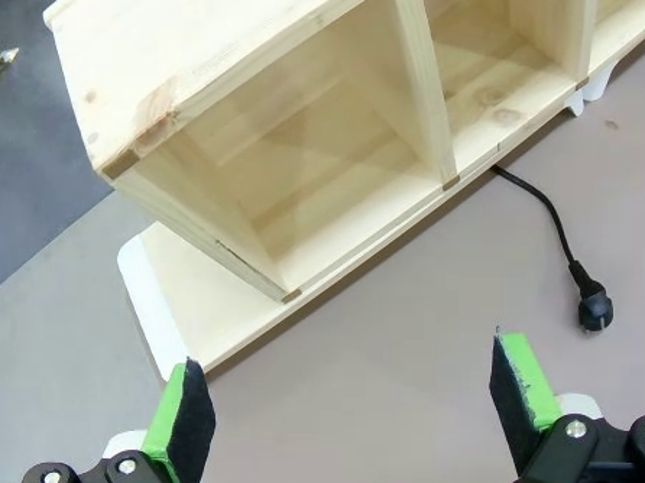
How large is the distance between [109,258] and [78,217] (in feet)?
0.929

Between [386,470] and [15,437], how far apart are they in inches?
70.95

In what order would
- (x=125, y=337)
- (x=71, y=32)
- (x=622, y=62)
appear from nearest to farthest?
(x=71, y=32), (x=622, y=62), (x=125, y=337)

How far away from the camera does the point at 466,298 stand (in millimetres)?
521

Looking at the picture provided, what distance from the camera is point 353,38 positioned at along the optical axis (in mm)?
435

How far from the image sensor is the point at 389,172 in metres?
0.522

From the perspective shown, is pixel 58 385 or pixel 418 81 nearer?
pixel 418 81

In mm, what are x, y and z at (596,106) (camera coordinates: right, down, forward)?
(323, -153, 544)

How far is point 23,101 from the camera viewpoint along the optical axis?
2428 millimetres

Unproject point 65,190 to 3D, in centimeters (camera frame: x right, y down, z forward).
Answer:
(-109.2, -20.9, 204.5)

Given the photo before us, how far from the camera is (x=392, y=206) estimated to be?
507mm

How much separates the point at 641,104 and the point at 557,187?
15.8 cm

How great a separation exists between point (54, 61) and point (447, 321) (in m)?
2.715

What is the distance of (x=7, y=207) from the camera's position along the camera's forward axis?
214.7 cm

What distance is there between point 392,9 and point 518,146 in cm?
31.9

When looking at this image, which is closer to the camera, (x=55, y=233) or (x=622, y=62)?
(x=622, y=62)

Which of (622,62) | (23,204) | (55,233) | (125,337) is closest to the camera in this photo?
(622,62)

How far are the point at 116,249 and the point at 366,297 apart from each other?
4.939 ft

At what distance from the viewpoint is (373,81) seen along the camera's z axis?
0.477m

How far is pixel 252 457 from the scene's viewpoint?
528 mm

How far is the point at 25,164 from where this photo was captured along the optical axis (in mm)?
2213

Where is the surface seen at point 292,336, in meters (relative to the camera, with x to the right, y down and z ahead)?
(-0.032, 0.103, 0.564)

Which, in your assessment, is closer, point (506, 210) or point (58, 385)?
point (506, 210)
